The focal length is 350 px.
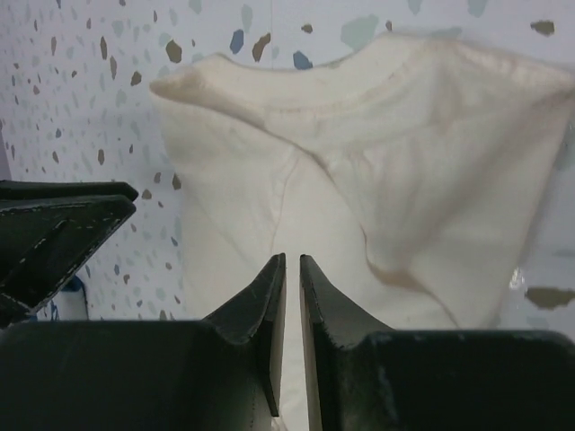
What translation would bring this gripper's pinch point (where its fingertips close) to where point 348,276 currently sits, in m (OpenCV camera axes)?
(0.035, 0.017, 0.073)

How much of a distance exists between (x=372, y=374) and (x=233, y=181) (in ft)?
0.772

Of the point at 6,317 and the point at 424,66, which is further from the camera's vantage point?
the point at 6,317

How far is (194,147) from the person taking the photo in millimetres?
274

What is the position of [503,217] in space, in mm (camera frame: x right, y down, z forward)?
(97, -2, 163)

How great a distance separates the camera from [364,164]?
7.87 inches

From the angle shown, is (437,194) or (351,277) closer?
(437,194)

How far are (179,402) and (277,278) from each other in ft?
0.278

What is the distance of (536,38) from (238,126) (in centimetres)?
17.0

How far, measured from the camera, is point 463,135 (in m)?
0.166

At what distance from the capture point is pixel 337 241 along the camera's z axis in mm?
222

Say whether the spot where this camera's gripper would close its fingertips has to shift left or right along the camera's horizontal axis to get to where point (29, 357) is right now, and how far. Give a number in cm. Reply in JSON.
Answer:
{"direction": "left", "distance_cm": 2.3}

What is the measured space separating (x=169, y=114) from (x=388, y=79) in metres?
0.177

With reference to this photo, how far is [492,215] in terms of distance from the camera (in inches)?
6.52

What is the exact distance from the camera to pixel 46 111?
449 mm

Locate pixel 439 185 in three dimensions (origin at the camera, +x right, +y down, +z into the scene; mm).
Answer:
(73, -18, 177)

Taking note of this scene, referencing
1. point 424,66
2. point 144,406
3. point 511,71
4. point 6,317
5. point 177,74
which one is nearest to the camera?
point 144,406

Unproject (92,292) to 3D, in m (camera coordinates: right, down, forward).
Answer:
(-0.280, 0.099, 0.486)

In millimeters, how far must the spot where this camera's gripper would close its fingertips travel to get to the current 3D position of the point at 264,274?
32

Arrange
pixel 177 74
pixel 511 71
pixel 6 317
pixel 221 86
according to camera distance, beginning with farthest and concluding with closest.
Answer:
pixel 177 74, pixel 221 86, pixel 6 317, pixel 511 71

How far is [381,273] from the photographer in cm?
20.8

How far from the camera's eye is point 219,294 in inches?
12.17

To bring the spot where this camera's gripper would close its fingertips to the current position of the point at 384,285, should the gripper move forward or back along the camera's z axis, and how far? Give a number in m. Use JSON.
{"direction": "forward", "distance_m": 0.059}

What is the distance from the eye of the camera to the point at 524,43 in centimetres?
14.5

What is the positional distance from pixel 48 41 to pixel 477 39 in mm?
461

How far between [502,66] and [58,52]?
1.470 ft
